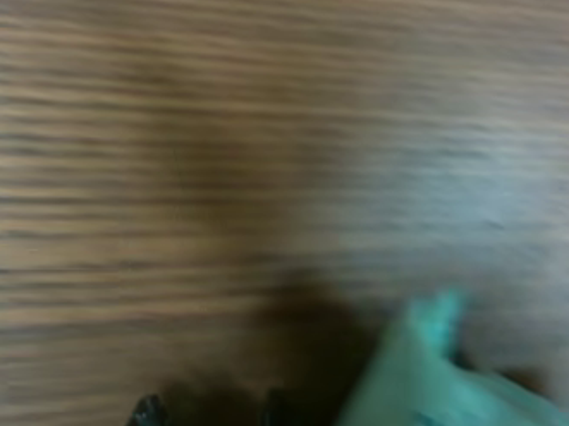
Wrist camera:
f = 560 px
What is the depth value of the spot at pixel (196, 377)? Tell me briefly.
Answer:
About 10.7 cm from the camera.
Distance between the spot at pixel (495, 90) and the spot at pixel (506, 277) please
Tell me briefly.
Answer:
About 4.3 cm, straight-line.
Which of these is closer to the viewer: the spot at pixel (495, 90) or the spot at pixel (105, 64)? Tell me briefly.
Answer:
Going with the spot at pixel (105, 64).
